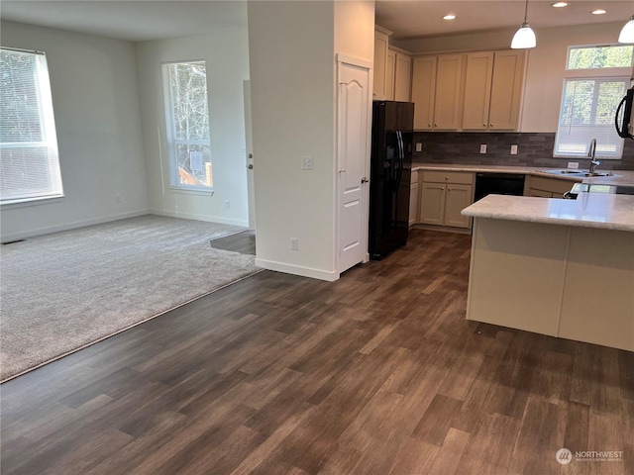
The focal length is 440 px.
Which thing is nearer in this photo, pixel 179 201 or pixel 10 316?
pixel 10 316

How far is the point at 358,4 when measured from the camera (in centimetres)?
408

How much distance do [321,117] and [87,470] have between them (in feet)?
10.2

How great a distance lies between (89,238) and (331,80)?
3937 mm

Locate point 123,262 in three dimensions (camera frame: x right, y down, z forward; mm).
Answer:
(-2114, 276, 4820)

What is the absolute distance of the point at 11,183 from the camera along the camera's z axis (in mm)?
5703

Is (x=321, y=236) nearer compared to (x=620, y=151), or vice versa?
(x=321, y=236)

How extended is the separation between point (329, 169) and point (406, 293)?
1325 millimetres

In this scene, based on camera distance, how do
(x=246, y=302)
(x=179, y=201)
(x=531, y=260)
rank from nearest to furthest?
1. (x=531, y=260)
2. (x=246, y=302)
3. (x=179, y=201)

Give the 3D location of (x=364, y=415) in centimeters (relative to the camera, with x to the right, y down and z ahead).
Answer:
(24, 92, 228)

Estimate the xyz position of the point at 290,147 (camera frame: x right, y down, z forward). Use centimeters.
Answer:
(-25, -86, 422)

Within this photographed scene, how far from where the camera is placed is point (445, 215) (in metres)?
6.17

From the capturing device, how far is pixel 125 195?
7.08 metres

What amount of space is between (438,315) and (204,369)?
1.85 m

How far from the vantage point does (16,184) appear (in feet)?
18.9

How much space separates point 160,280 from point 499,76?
489cm

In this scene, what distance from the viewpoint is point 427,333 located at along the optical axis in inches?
126

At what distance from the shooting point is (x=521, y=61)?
221 inches

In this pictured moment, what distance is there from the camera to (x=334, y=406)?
2.36 meters

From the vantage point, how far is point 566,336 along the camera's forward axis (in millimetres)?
3033

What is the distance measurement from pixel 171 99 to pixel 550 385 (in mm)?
6396

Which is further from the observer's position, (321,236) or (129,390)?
(321,236)

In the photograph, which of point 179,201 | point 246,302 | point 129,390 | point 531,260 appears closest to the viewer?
point 129,390
